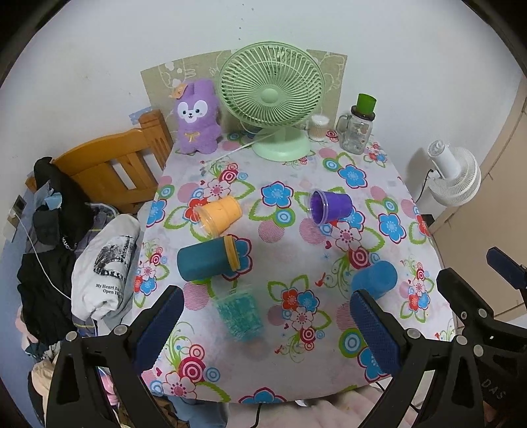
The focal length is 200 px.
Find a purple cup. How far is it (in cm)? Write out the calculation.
Location: (330, 206)
Edges: (326, 191), (335, 221)
Span in pixels = √((335 − 326)² + (221 − 191)²) = 31 px
True span ≈ 6.3 cm
Distance from the camera = focal length × true span ÷ span in pixels = 200 × 6.3 ÷ 31 = 40.6 cm
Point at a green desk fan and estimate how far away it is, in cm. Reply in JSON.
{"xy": [272, 98], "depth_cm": 33.5}
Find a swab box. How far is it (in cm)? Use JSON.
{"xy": [318, 126], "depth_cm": 54.0}
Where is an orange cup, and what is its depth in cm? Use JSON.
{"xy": [219, 214], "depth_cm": 37.6}
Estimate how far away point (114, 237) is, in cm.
54.5
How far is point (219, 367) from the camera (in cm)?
28.5
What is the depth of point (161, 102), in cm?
48.0
